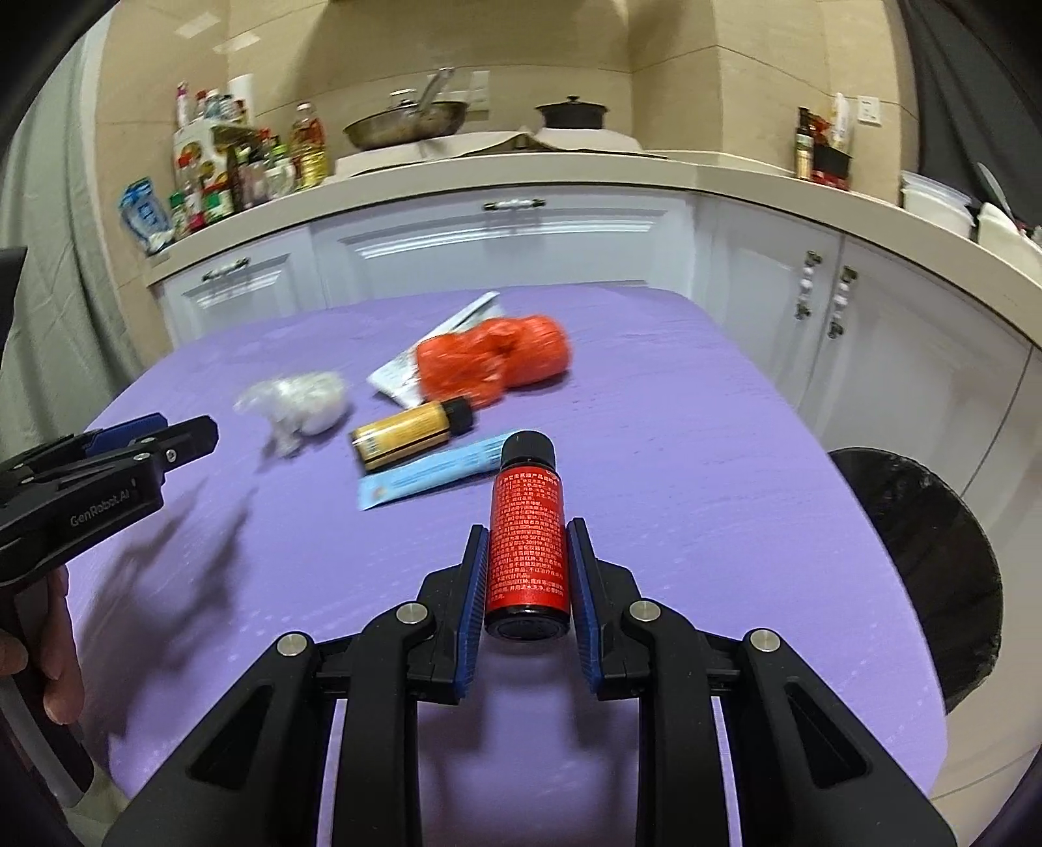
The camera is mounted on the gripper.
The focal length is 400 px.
If I drew a straight line from the white packet at 305,404 to the orange-red plastic bag at 486,359, how long would it be?
The white packet at 305,404 and the orange-red plastic bag at 486,359 are 12 centimetres apart.
How wide does the orange-red plastic bag at 486,359 measure?
The width across the orange-red plastic bag at 486,359 works out to 5 centimetres.
Of the white packet at 305,404 and the orange-red plastic bag at 486,359, which lies nearer to the camera?
The nearer to the camera, of the white packet at 305,404 and the orange-red plastic bag at 486,359, is the white packet.
How big is the orange-red plastic bag at 486,359 along its longest side?
Tip to tip, the orange-red plastic bag at 486,359 measures about 10 centimetres.
